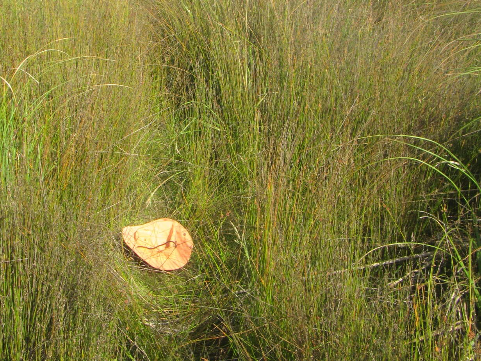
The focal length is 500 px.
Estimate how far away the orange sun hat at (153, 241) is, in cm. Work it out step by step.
Edge pixels: (123, 242), (193, 242)
Actual size: about 28.7 cm
Size in pixels = 193 - 123 = 70 px
Distance from the camera = focal length * actual size / size in pixels = 500 * 28.7 / 70 = 205.0 cm
